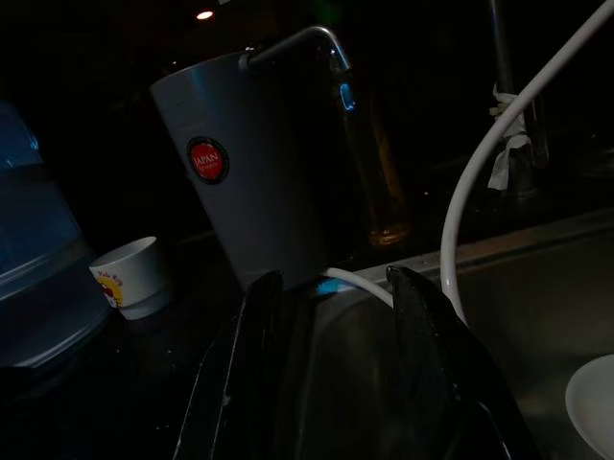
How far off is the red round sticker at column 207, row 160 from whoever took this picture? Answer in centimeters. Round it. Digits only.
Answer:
38
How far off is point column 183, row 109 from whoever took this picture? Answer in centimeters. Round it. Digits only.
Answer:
37
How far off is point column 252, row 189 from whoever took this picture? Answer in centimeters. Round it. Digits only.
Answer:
38
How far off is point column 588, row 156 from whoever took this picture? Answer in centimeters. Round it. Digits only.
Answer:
43
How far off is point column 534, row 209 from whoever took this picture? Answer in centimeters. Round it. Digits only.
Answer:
42
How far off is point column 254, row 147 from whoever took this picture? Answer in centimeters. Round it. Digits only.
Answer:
38
